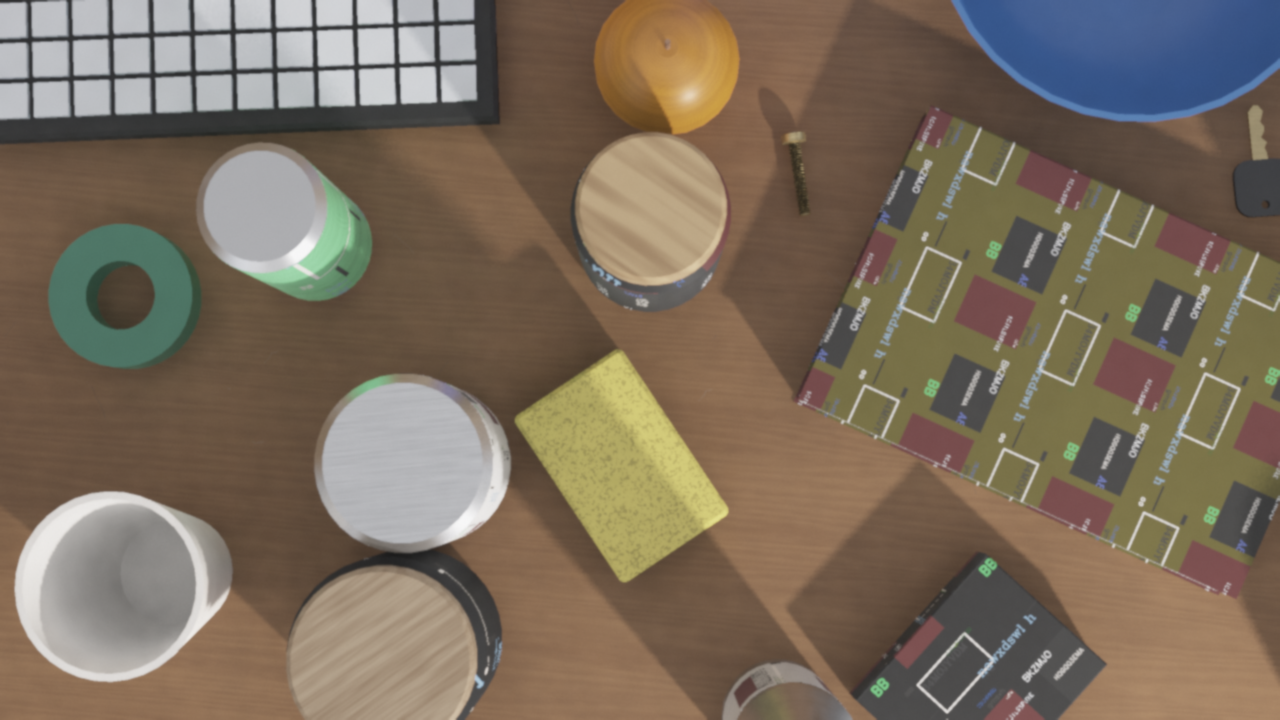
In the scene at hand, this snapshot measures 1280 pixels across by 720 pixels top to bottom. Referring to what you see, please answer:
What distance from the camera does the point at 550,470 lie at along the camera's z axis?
857mm

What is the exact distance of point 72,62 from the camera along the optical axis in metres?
0.88

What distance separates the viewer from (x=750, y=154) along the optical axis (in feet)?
2.93

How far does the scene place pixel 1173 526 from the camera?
0.85 meters

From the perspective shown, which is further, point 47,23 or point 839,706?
point 47,23

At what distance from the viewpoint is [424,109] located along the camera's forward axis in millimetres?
881

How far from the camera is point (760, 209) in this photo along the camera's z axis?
0.89m

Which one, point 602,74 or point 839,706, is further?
point 602,74

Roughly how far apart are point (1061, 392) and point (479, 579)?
11.03 inches

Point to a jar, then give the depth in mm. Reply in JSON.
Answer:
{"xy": [394, 641], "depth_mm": 768}

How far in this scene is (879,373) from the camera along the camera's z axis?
859mm

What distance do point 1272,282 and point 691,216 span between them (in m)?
0.28

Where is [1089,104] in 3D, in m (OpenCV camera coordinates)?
(0.202, -0.115, 0.849)

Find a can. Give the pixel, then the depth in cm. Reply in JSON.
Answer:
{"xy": [283, 222], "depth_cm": 75.7}

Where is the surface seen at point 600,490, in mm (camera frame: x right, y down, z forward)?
(-18, 59, 856)

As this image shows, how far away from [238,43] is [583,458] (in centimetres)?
25.2

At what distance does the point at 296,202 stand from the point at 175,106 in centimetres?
15.4

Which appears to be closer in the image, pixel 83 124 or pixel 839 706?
pixel 839 706

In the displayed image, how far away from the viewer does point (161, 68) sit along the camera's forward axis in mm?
879
